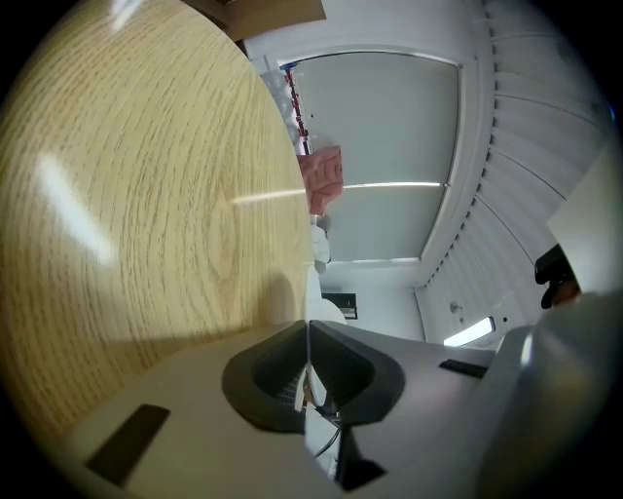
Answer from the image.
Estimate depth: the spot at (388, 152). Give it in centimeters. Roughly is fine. 141 cm
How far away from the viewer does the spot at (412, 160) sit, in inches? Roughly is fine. 55 in
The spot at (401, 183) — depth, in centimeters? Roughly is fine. 162 cm
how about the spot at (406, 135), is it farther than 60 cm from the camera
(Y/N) Y
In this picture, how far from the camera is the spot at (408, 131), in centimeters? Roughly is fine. 118 cm
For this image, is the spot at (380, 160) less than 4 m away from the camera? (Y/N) Y
